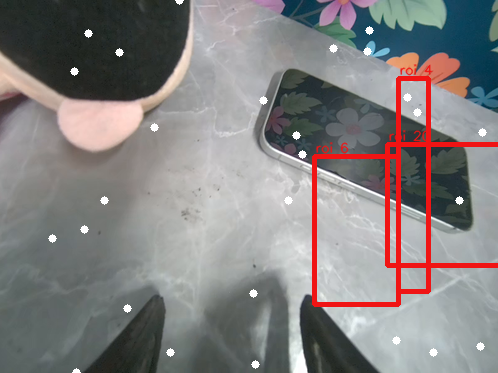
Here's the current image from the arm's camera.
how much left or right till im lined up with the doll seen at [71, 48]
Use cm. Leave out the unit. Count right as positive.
-5.4
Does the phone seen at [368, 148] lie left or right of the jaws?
right
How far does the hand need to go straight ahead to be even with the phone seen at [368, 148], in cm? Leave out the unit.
7.4
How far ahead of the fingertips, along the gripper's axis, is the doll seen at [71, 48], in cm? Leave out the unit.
2.2
